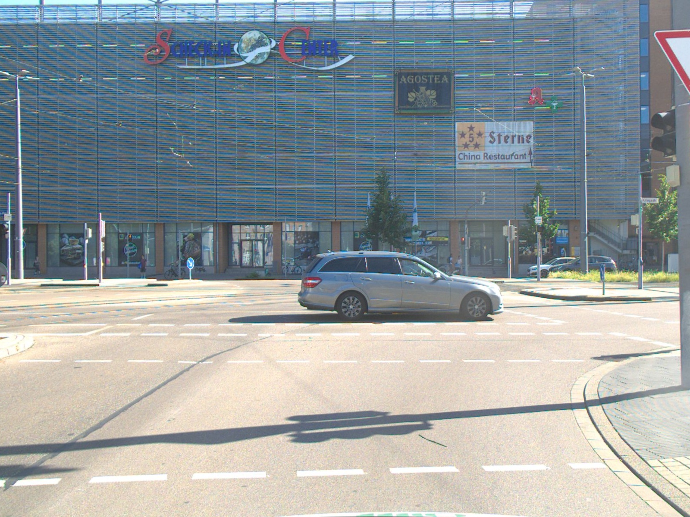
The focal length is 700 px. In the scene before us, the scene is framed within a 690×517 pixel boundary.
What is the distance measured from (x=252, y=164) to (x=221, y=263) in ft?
29.6

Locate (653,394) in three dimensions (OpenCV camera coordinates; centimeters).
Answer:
(341, 143, 758)

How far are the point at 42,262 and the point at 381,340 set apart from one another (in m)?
59.6

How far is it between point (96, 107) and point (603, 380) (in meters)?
62.7

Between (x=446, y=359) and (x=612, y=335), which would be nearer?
(x=446, y=359)

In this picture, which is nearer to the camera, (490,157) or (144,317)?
(144,317)

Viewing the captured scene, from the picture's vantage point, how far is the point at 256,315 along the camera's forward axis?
17.2 meters

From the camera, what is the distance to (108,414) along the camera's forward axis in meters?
6.74

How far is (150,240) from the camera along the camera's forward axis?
6418 centimetres

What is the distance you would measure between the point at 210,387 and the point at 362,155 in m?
55.4

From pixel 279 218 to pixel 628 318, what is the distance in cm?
4861

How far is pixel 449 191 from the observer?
62.0 m

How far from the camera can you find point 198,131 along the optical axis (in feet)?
208

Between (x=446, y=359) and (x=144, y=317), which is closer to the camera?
(x=446, y=359)

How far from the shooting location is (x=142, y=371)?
908 centimetres

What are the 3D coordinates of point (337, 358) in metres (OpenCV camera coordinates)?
(-0.11, 1.42, 10.39)

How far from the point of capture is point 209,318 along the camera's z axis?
16110 millimetres

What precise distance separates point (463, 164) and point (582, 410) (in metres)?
56.3

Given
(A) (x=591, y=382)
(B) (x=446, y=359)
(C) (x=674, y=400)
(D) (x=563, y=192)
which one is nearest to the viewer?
(C) (x=674, y=400)

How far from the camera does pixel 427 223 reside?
62.9m

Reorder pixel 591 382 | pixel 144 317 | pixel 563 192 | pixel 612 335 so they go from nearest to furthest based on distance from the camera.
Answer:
pixel 591 382, pixel 612 335, pixel 144 317, pixel 563 192

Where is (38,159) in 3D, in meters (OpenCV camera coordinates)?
(-27.75, -8.56, 64.22)

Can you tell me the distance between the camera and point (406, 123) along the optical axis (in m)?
62.3
